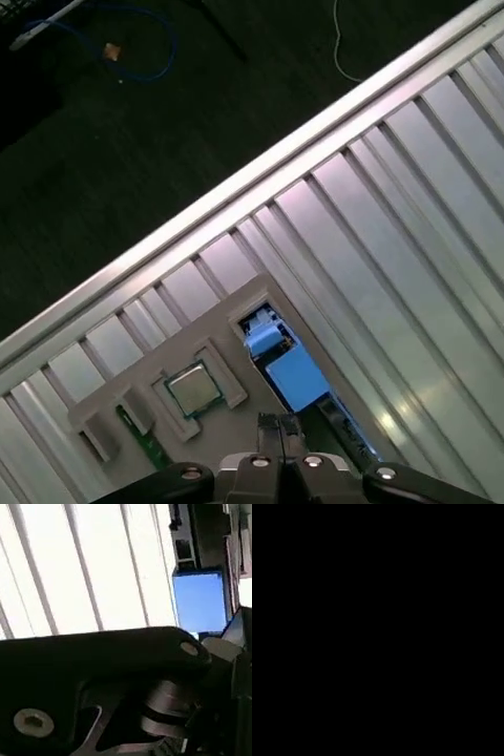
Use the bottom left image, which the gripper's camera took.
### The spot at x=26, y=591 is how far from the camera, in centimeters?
38.4

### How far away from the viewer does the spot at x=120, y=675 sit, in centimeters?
9.8

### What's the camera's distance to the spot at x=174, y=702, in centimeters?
10.9

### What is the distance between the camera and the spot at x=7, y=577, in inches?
15.1

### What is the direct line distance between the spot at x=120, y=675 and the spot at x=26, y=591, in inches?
11.8

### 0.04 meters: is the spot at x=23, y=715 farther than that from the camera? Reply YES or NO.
YES

